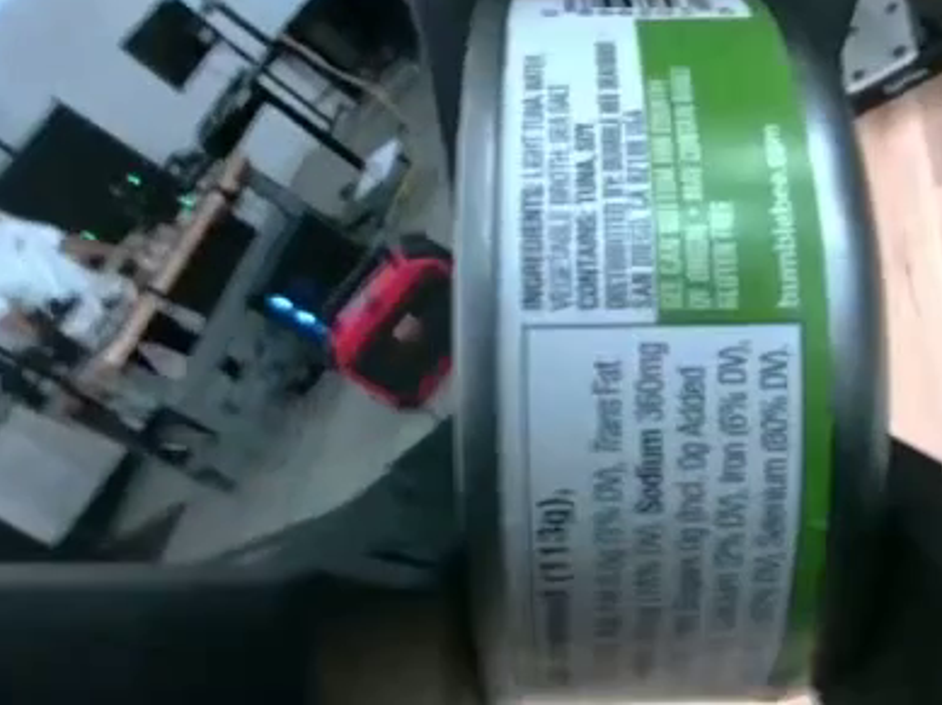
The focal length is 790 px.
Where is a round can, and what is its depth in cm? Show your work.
Position in the image: (669, 316)
Edge pixels: (456, 350), (879, 341)
Size in the image = sqrt((879 - 456)**2 + (350 - 341)**2) = 423 px
Physical size ~ 3.6 cm
Distance = focal length * physical size / size in the image = 790 * 3.6 / 423 = 6.7 cm
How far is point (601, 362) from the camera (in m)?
0.066
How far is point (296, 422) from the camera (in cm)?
364.6
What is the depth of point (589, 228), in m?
0.068
